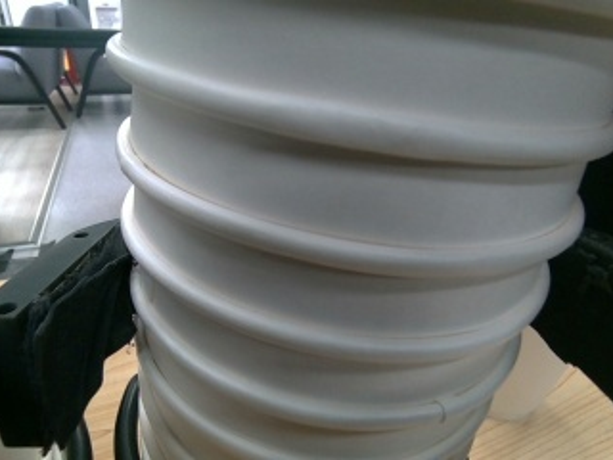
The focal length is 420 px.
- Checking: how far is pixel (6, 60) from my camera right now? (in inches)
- 100.9 inches
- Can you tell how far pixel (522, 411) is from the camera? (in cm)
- 28.4 centimetres
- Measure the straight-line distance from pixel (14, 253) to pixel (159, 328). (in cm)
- 178.4 centimetres
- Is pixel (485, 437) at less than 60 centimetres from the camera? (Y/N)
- Y
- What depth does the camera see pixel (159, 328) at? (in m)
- 0.064 metres
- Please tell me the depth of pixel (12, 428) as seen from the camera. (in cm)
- 6.3 centimetres
